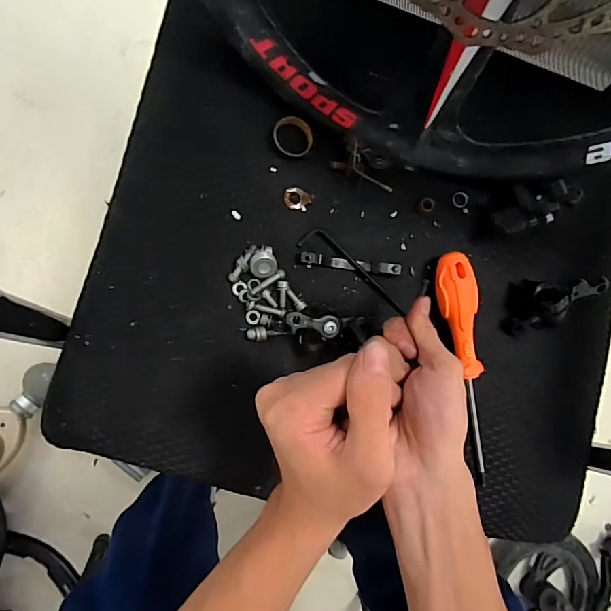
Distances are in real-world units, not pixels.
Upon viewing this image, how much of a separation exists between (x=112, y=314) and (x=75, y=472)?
0.579 metres

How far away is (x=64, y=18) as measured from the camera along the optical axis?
0.793m

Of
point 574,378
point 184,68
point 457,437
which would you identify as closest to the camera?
point 457,437

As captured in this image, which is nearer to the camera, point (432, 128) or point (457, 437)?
point (457, 437)

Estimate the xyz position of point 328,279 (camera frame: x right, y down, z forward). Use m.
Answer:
(0.020, -0.021, 0.363)

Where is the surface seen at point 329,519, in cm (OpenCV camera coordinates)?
(1.3, 11.4, 22.0)

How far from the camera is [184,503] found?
0.426 m

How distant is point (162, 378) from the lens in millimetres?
325

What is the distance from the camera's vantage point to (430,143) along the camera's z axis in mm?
365

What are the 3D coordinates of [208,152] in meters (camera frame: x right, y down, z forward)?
(-0.077, -0.121, 0.346)

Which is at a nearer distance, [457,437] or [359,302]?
[457,437]

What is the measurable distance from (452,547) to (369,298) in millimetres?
195

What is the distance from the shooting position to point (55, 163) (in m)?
0.848

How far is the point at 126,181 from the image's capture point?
344 millimetres

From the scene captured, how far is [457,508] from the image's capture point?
25.1cm

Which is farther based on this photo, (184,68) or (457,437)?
(184,68)

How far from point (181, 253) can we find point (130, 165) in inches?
3.22

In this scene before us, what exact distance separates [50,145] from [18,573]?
78.7 cm

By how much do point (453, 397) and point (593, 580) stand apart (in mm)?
900

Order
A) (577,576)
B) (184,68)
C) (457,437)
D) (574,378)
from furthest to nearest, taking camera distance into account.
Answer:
(577,576) > (574,378) > (184,68) > (457,437)

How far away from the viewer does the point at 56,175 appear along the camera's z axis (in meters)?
0.854

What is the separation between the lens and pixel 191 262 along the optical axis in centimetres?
33.9

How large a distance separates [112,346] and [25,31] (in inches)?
28.65
